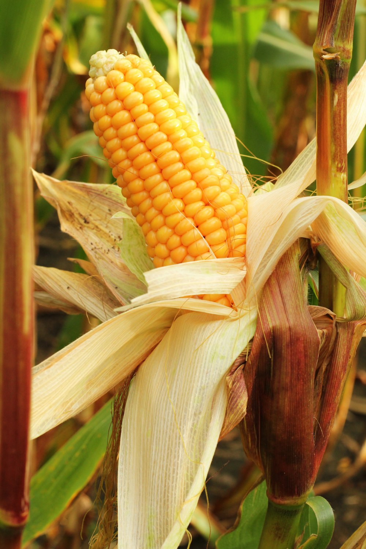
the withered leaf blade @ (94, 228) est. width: 4cm
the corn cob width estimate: 5cm
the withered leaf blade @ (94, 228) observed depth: 49cm
